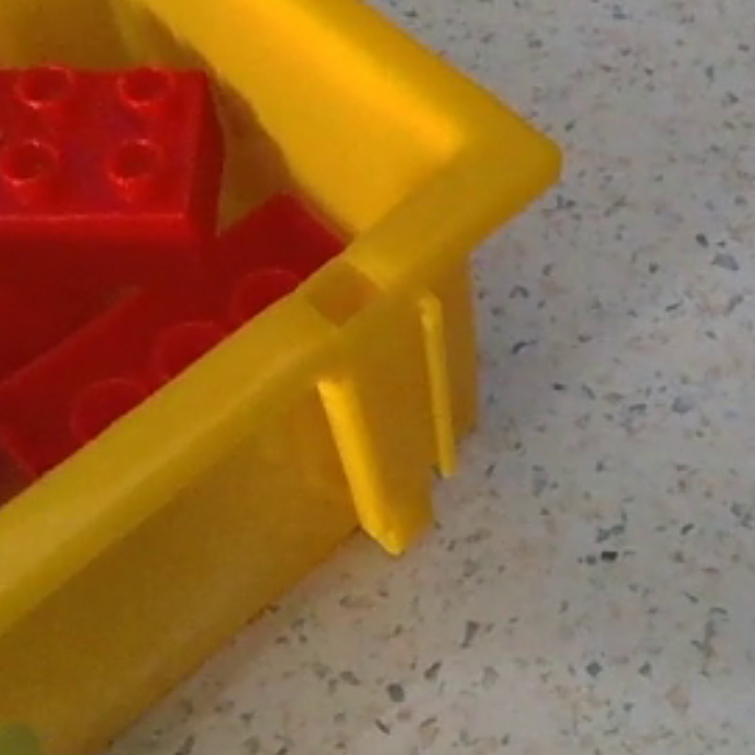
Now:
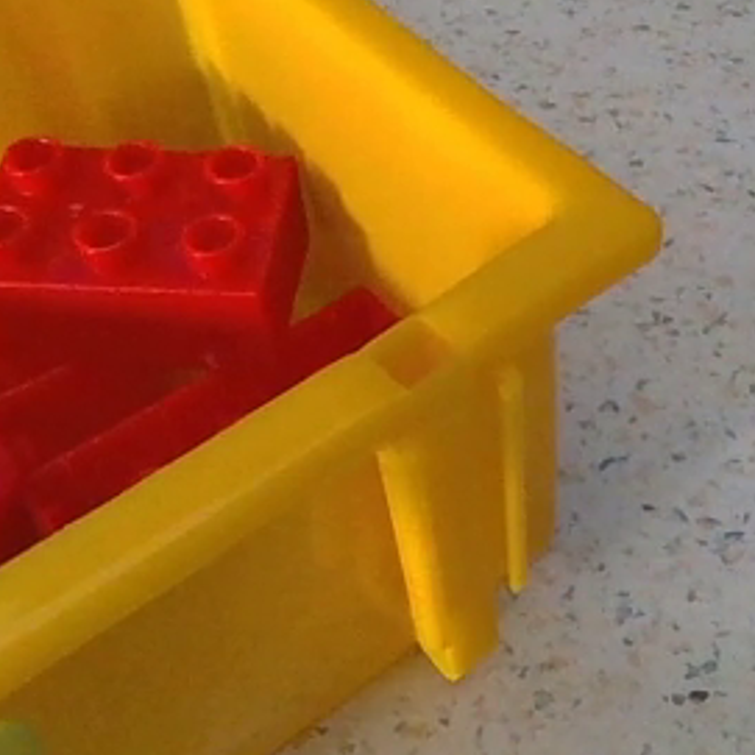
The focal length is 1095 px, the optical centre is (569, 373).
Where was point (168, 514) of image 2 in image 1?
[129, 458]
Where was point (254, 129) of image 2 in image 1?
[162, 44]
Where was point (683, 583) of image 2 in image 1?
[593, 455]
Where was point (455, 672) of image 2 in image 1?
[397, 549]
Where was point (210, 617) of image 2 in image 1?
[171, 533]
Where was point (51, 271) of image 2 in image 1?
out of view
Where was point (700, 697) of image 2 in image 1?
[610, 557]
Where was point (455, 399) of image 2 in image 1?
[376, 333]
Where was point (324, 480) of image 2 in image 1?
[264, 416]
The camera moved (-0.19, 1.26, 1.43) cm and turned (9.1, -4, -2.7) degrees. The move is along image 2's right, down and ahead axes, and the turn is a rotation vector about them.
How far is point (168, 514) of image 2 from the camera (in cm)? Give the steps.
Same point in image 1: (129, 458)
Lens distortion: small
Corrected for the turn = (129, 458) rotated by (-9.1, 4, 2.7) degrees = (199, 613)
Shift in y = 613 - 514 = 99 px
Pixels from centre = 613 - 373 = 240 px
Depth = (focal length * move down - pixels from centre * move ahead) / shift = (1095 * 1.26 - 240 * 1.43) / 99 = (1379.7 - 343.2) / 99 = 1036.5 / 99 = 10.5 cm
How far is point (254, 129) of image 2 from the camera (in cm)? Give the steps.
Same point in image 1: (162, 44)
Lens distortion: small
Corrected for the turn = (162, 44) rotated by (-9.1, 4, 2.7) degrees = (270, 216)
Shift in y = 216 - 129 = 87 px
Pixels from centre = 216 - 373 = -157 px
Depth = (focal length * move down - pixels from centre * move ahead) / shift = (1095 * 1.26 - (-157) * 1.43) / 87 = (1379.7 - (-224.51)) / 87 = 1604.21 / 87 = 18.4 cm
